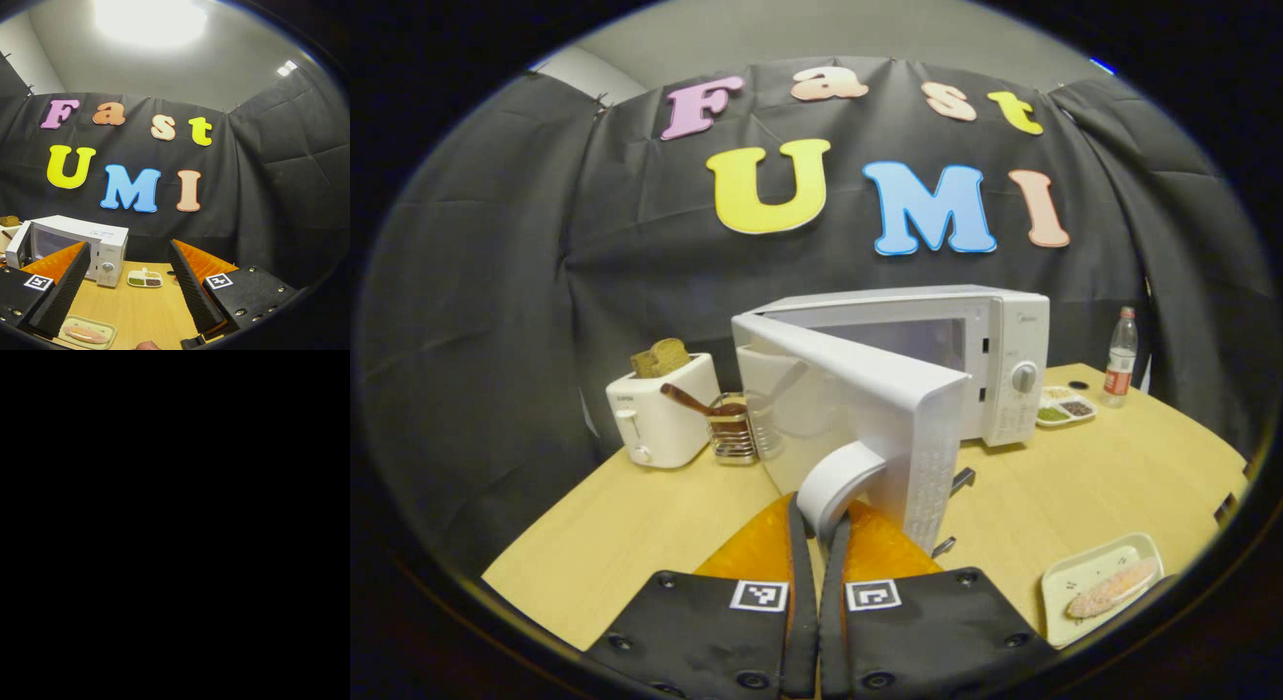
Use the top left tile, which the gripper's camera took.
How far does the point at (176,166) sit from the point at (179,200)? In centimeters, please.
Roughly 24.8 centimeters.
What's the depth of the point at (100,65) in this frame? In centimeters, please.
Roughly 165.1 centimeters.
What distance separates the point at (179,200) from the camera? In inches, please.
Roughly 38.3 inches.
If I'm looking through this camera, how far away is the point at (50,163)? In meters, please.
Roughly 0.763 meters.
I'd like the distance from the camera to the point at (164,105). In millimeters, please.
Roughly 1158 millimeters.
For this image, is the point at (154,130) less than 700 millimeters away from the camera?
No.
